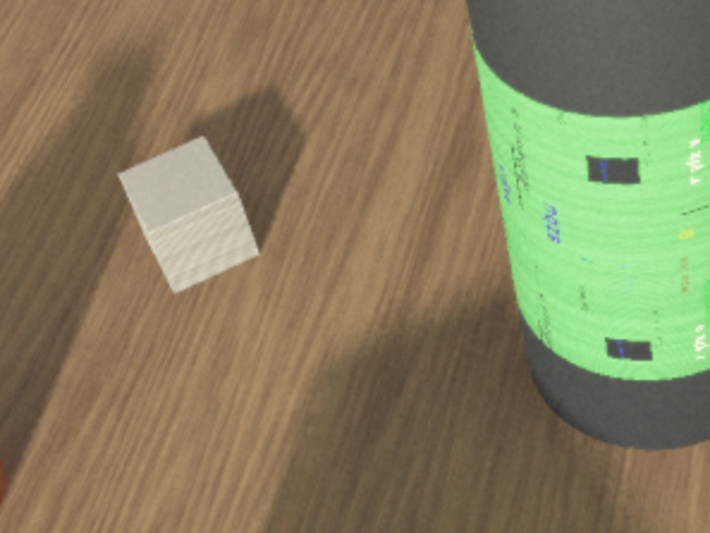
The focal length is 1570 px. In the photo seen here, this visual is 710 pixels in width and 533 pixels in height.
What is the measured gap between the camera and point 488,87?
0.43 meters

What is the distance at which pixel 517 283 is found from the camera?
0.50 metres

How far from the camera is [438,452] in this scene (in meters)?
0.53

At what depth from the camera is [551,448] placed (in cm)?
52.3

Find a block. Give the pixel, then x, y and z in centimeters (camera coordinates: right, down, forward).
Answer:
(190, 213), at (-6.0, -1.9, 57.3)

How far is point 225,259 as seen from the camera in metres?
0.60

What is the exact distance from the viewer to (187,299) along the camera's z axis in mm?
595
